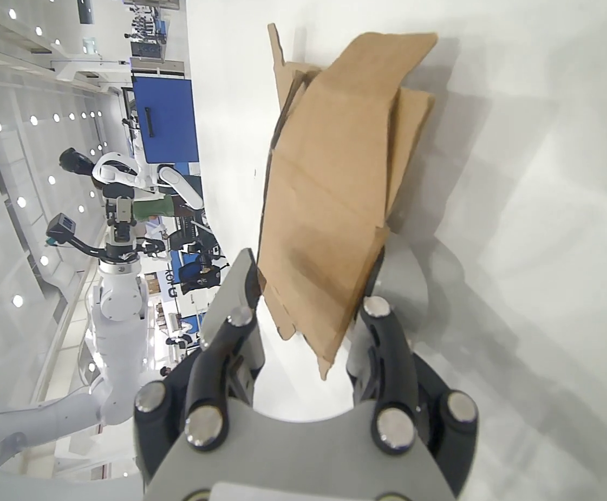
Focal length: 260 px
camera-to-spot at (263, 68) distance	23.4 cm
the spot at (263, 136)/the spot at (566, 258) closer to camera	The spot at (566, 258)
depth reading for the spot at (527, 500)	8.7 cm
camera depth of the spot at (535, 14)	6.7 cm
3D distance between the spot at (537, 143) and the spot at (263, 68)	23.6 cm
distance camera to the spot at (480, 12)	7.9 cm
